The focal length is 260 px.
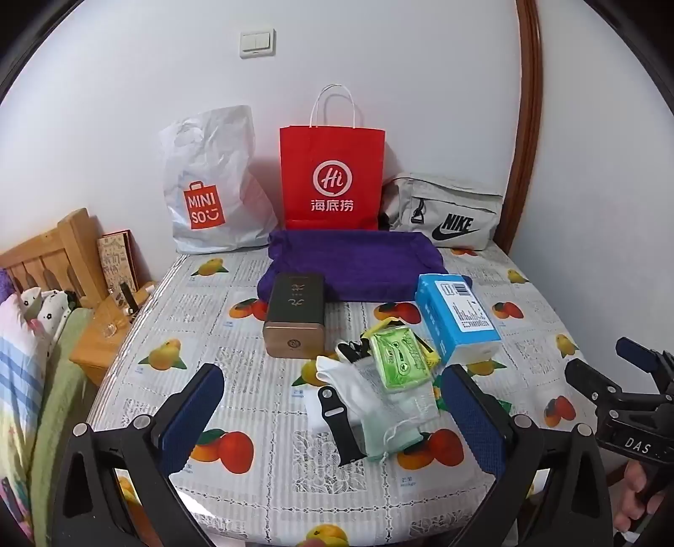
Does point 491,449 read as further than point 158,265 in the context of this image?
No

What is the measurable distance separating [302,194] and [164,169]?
1.064 feet

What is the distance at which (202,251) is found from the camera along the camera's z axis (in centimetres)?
54.8

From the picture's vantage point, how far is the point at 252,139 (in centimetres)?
44.8

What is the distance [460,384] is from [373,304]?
36.0cm

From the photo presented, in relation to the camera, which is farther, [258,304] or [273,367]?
[258,304]

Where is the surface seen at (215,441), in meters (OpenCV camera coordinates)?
(-0.138, 0.174, 0.244)

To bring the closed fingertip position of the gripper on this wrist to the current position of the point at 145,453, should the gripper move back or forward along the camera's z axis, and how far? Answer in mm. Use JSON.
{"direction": "back", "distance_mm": 82}

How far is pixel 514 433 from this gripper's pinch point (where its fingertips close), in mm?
94

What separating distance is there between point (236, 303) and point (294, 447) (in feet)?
0.889

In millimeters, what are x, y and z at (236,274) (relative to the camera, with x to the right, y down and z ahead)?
(-194, -36, 500)

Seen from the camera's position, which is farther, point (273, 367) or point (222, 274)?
point (222, 274)

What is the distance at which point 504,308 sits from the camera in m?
0.449

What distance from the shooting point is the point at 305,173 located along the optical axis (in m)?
0.524

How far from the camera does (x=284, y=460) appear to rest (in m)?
0.237

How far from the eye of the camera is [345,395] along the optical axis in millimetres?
257

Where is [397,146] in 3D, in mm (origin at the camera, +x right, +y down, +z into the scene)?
(175, -393, 602)

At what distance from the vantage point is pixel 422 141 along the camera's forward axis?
1.947 feet

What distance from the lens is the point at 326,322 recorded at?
412 millimetres

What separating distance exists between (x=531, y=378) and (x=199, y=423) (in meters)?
0.451

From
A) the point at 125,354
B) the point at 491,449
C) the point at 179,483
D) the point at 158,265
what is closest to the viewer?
the point at 491,449

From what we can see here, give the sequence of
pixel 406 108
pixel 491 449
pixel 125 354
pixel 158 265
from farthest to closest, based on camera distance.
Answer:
1. pixel 158 265
2. pixel 406 108
3. pixel 125 354
4. pixel 491 449

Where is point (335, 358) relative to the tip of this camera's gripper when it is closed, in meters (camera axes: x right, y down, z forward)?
(0.004, 0.057, 0.221)

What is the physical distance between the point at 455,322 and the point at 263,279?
31.3cm

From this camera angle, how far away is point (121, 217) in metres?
0.618

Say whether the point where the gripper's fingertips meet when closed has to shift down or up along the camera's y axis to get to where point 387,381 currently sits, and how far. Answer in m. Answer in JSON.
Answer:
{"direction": "down", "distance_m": 0.062}
